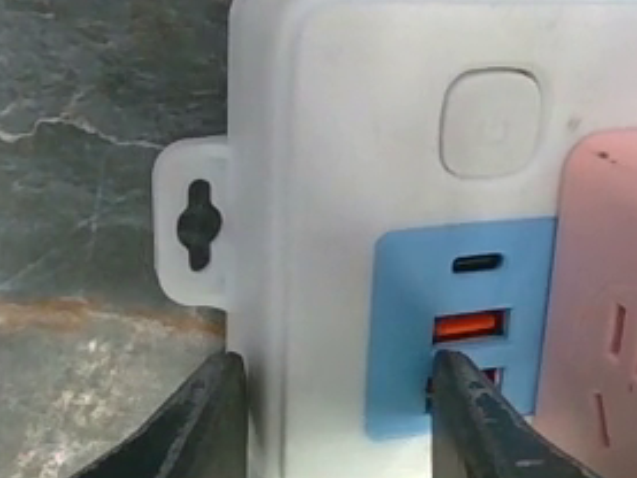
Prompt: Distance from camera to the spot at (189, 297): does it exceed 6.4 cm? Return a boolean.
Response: true

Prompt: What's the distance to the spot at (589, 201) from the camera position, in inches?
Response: It's 5.3 in away.

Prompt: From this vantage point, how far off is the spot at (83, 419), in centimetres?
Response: Close to 16.7 cm.

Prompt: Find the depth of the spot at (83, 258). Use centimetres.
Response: The depth is 15.7 cm.

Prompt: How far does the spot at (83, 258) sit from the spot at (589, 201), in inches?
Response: Estimated: 3.1 in.

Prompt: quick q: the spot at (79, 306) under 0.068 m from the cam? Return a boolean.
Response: false

